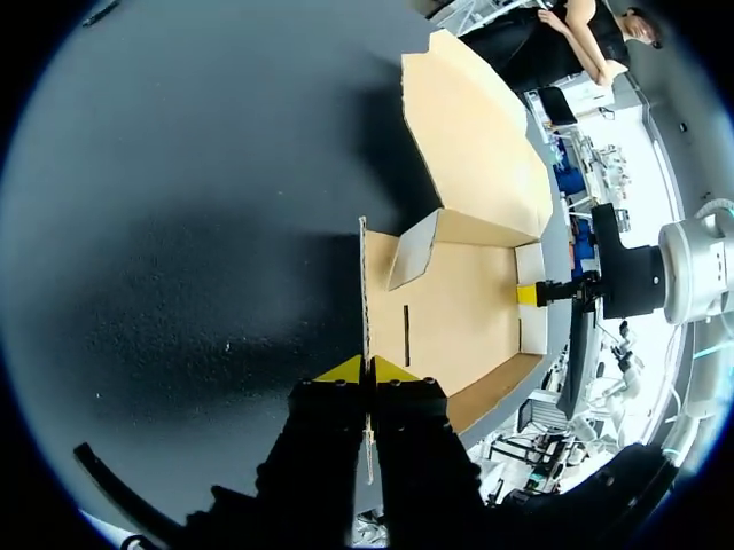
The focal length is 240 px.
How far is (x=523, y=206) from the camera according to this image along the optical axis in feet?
0.626

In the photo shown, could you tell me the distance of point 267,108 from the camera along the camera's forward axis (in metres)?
0.117

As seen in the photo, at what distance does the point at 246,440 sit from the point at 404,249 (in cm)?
15.0

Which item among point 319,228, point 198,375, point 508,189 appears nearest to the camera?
point 198,375

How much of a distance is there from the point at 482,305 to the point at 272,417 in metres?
0.196

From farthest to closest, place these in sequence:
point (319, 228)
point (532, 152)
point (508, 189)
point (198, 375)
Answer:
1. point (532, 152)
2. point (508, 189)
3. point (319, 228)
4. point (198, 375)

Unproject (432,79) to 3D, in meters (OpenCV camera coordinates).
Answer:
(0.042, -0.124, 0.119)

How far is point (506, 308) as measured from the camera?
9.37 inches

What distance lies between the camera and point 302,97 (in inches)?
5.12

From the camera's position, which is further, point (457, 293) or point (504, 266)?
point (504, 266)

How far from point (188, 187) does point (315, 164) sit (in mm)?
76

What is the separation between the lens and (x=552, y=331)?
1.172 feet

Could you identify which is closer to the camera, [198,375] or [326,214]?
[198,375]

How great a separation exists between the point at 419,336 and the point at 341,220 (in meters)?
0.095

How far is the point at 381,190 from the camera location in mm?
158

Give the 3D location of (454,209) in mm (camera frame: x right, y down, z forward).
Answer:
(51, -36, 135)

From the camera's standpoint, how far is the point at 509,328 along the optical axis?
242 millimetres

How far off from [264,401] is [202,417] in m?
0.039

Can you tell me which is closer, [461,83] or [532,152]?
[461,83]

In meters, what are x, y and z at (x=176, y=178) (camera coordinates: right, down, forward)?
(-0.100, -0.047, 0.090)

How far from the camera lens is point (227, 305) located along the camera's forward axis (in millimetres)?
104

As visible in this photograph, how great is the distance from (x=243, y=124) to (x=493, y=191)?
17.7 centimetres

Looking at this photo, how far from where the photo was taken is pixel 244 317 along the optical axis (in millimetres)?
108
